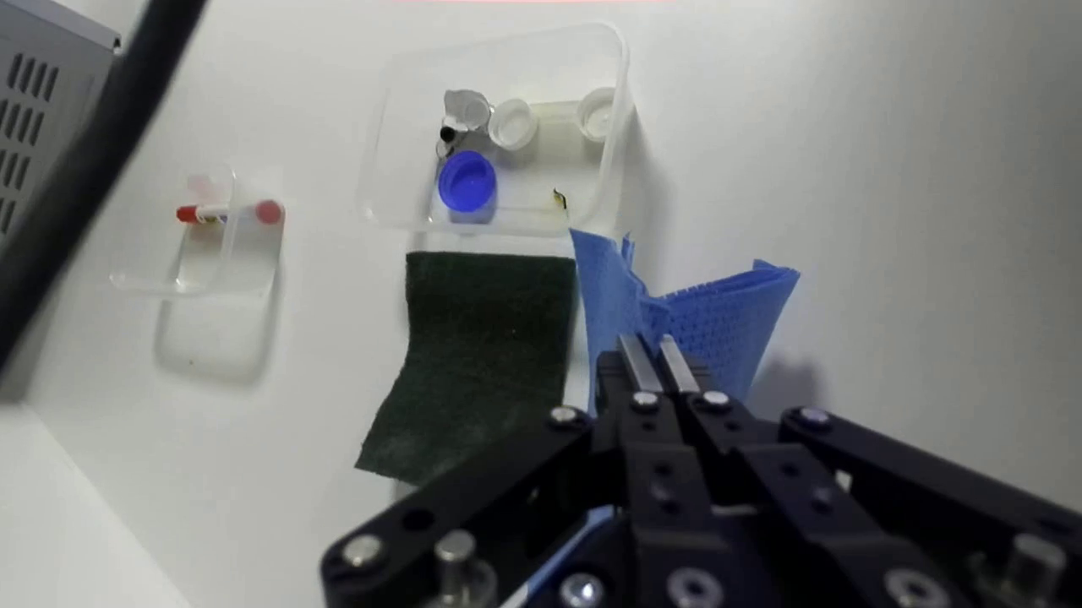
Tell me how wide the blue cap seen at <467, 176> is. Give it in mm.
Just about 39 mm.
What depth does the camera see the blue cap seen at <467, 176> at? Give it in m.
I'd estimate 0.399 m.
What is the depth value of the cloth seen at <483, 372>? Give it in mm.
Approximately 373 mm.
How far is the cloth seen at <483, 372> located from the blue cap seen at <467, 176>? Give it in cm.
Around 12.8 cm.
